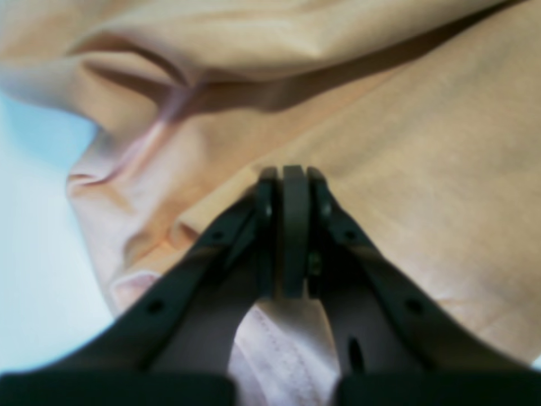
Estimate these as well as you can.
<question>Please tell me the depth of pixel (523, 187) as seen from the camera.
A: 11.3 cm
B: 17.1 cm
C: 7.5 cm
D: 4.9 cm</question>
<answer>A</answer>
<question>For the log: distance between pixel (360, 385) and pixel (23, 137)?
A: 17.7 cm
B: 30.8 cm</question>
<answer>A</answer>
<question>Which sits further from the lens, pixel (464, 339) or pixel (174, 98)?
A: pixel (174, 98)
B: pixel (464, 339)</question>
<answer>A</answer>
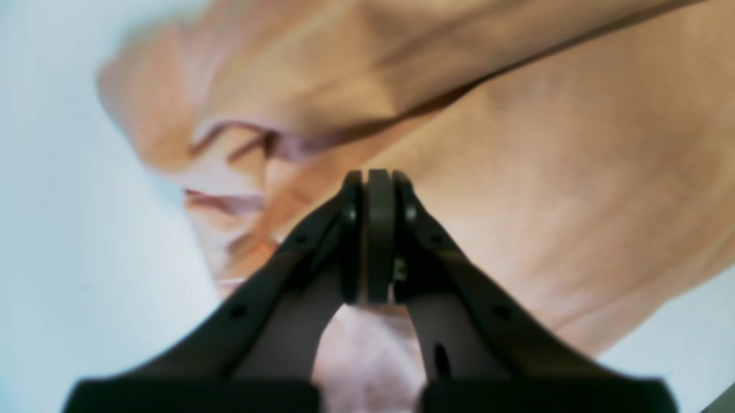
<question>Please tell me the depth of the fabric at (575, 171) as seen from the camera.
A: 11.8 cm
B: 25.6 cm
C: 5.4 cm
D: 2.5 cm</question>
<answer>A</answer>
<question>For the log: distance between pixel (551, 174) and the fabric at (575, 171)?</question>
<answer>0.8 cm.</answer>
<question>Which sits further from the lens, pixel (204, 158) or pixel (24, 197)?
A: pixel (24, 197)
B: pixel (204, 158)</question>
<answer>A</answer>
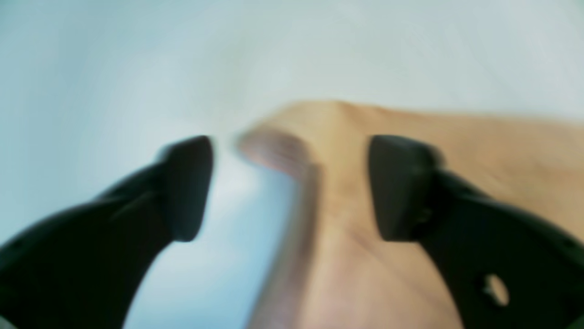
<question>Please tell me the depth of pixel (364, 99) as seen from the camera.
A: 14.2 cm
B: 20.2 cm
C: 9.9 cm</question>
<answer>B</answer>
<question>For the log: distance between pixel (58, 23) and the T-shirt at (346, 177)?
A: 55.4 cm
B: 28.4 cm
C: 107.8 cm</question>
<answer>B</answer>
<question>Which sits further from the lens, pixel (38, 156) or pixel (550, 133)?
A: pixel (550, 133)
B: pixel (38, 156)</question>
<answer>A</answer>
